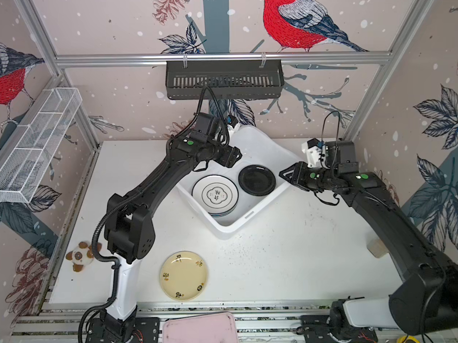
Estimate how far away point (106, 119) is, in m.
1.179
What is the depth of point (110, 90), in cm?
107.5
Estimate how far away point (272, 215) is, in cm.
99.3
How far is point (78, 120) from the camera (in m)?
1.146
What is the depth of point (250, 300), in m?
0.815
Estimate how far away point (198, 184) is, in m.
1.043
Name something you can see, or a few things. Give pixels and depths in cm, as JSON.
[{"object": "yellow plate", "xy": [183, 276], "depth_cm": 85.2}, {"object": "white plate black rim", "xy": [217, 194], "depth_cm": 102.7}, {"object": "black hanging wire basket", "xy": [184, 80], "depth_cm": 95.6}, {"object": "horizontal aluminium rail", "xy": [227, 57], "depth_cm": 95.7}, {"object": "pink pad", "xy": [189, 335], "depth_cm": 71.6}, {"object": "aluminium frame post", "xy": [61, 79], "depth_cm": 98.1}]
